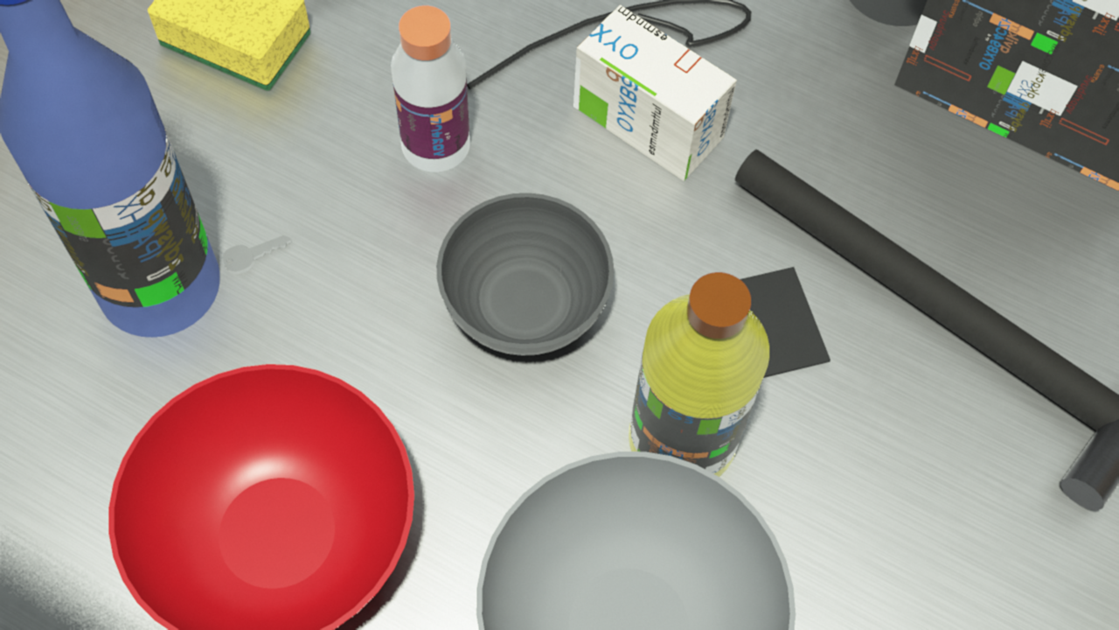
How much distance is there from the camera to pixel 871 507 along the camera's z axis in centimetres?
82.1

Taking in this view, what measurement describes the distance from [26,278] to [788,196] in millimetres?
480

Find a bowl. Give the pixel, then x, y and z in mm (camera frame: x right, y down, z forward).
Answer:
(261, 503), at (-171, 108, 808)

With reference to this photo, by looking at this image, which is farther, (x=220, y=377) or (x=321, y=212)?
(x=321, y=212)

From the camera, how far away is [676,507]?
0.79 meters

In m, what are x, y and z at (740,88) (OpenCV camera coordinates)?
(0.123, -0.154, 0.955)

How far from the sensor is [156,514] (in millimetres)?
783

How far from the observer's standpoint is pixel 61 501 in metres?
0.81

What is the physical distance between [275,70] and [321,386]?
255mm

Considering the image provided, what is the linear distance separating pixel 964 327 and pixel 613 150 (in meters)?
0.25

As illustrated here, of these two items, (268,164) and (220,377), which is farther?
(268,164)

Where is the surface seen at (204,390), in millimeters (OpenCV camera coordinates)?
(-199, 42, 788)

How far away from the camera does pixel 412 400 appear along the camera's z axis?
33.25 inches

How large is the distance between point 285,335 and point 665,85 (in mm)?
281

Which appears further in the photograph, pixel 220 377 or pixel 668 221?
pixel 668 221

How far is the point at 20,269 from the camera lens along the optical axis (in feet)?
2.88

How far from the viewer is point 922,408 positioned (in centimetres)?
85.0

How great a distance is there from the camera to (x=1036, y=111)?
0.91 metres
